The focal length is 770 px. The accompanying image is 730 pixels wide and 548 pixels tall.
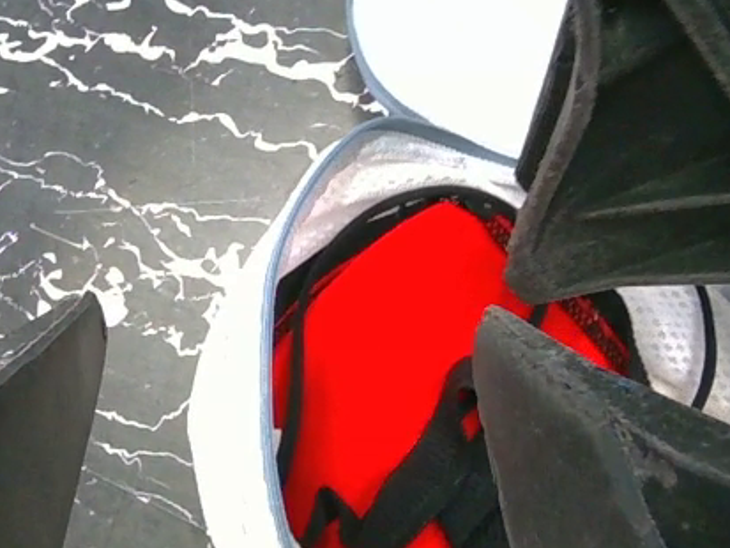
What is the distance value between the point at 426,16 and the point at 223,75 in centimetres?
9.5

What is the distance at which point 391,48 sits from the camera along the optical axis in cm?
33.7

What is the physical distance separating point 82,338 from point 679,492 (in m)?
0.099

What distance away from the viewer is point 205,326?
314 millimetres

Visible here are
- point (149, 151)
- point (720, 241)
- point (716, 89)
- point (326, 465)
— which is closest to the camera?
point (716, 89)

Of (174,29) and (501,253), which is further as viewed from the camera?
(174,29)

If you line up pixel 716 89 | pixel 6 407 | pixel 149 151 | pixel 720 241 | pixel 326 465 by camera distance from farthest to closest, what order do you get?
pixel 149 151 > pixel 326 465 > pixel 720 241 > pixel 716 89 > pixel 6 407

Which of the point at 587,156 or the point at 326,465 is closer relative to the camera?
the point at 587,156

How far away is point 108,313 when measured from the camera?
31.5cm

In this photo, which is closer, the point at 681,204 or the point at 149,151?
the point at 681,204

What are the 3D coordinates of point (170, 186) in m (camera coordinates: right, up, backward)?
(-0.085, 0.038, -0.325)

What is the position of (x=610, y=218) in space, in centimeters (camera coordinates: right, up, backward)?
(5.5, 1.3, -17.7)

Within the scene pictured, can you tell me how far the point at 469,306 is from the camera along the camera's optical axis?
24.4 cm

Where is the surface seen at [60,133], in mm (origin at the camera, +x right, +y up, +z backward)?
(-136, 63, -329)

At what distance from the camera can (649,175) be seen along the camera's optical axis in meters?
0.166

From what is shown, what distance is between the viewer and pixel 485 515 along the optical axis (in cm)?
23.7

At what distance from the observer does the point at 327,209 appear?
23.1 cm

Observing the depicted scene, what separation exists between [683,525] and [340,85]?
0.935 ft

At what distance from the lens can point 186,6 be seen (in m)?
0.340

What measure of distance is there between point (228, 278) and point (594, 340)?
14.8 centimetres

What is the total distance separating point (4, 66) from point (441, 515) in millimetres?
271

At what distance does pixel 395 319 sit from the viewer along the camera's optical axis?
241 millimetres

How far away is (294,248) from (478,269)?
0.058 meters
